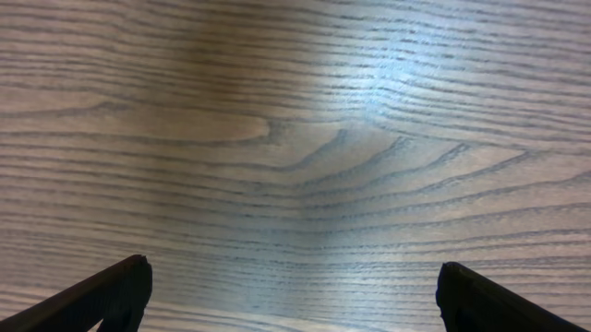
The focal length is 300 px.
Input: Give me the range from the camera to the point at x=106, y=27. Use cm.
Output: The camera is 14.2cm from the point at x=106, y=27.
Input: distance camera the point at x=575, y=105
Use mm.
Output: Close to 144mm.
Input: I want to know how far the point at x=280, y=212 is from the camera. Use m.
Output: It's 0.166m away.
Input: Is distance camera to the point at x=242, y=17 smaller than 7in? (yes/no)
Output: Yes.
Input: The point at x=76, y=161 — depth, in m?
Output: Its depth is about 0.162m.
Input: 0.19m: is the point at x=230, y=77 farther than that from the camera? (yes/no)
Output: No.
